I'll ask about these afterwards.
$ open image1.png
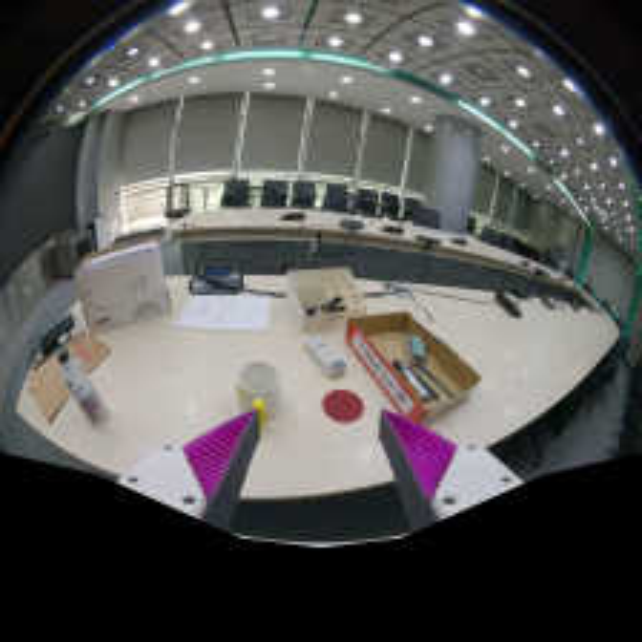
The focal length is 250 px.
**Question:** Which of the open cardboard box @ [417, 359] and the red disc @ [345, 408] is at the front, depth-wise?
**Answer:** The closer one is the red disc.

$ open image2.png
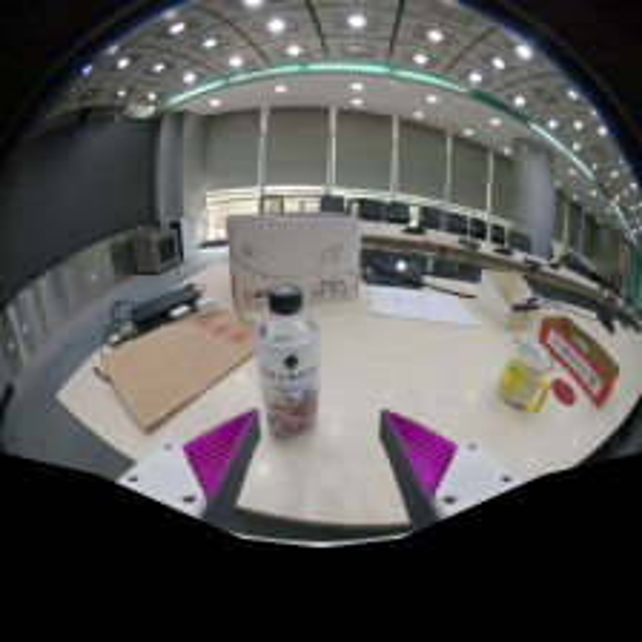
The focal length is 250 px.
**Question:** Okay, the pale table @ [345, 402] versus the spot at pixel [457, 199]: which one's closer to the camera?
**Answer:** Should be the pale table @ [345, 402].

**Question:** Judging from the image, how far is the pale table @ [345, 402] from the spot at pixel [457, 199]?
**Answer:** I get 6216 millimetres.

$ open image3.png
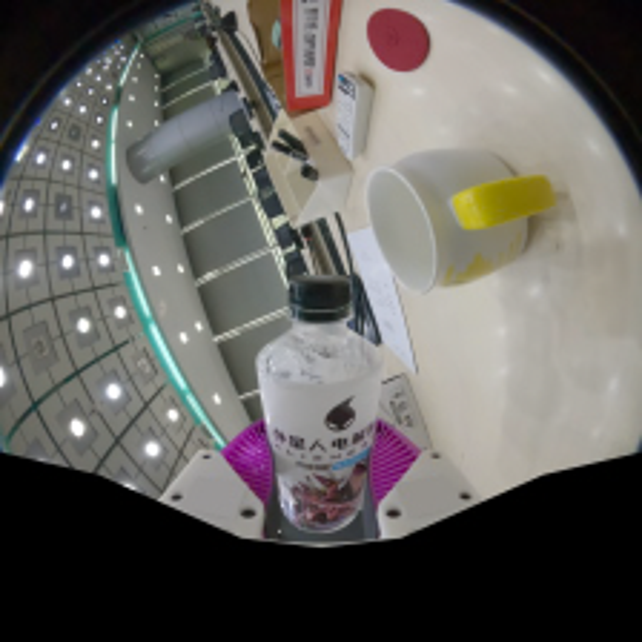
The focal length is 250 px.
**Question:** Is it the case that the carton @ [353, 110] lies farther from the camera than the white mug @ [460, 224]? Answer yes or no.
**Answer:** yes

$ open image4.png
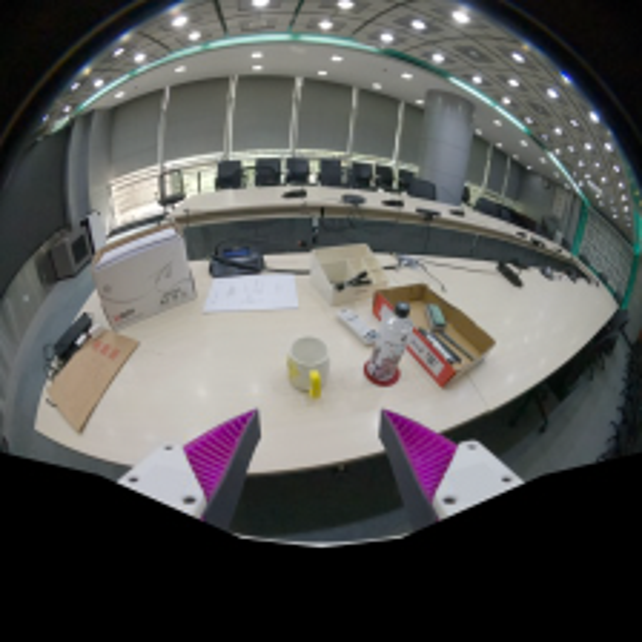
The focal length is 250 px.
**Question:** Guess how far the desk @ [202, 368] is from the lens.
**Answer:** It's about 536 millimetres away.

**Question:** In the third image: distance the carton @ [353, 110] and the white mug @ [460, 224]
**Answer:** It comes to 220 millimetres.

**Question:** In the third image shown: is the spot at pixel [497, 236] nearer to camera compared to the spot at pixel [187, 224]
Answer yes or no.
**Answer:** yes

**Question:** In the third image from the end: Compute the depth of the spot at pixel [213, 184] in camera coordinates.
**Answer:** I'd say 4372 millimetres.

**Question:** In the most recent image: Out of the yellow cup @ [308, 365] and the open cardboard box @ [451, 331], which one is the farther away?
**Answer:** The open cardboard box is the farther one.

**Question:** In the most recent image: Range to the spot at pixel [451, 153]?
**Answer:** 3322 millimetres from the camera.

